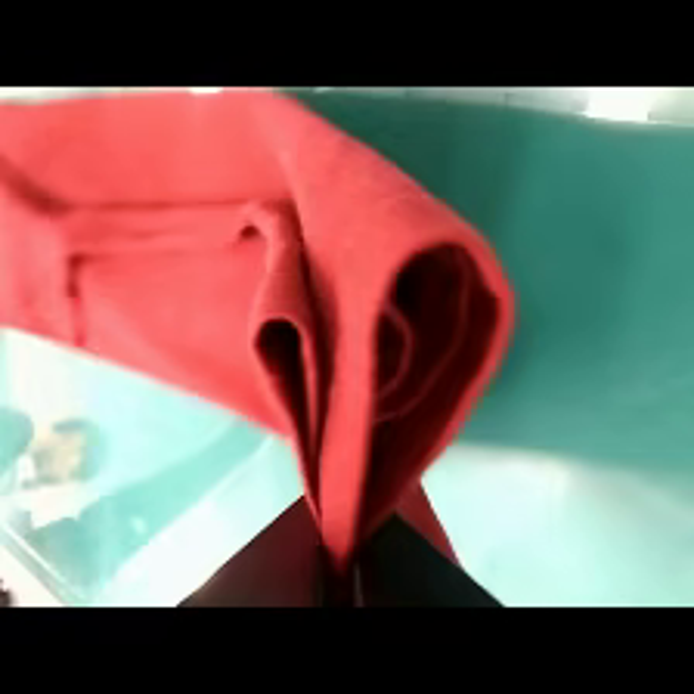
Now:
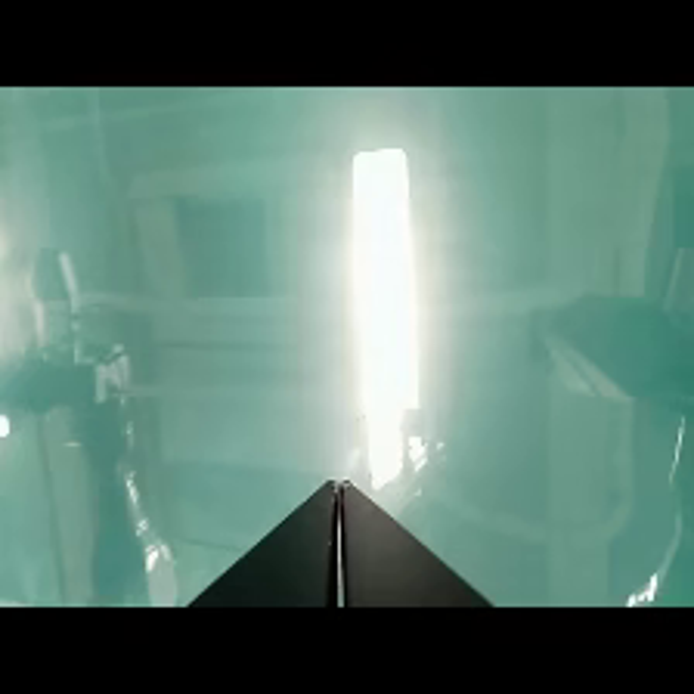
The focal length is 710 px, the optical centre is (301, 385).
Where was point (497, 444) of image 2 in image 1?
out of view
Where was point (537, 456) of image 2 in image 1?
out of view
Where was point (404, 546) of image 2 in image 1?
on the gripper
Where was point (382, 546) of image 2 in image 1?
on the gripper
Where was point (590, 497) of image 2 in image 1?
out of view
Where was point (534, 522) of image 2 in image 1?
out of view
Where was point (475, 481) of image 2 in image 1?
out of view
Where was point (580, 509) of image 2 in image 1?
out of view
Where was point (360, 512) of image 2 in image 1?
on the gripper
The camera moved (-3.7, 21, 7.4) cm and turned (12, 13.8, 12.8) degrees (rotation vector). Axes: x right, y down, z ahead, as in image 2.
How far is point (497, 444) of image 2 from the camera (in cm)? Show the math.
In image 1: out of view, so can't triangulate
Estimated depth ≈ 28.7 cm
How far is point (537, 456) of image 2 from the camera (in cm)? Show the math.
In image 1: out of view, so can't triangulate
Estimated depth ≈ 28.2 cm
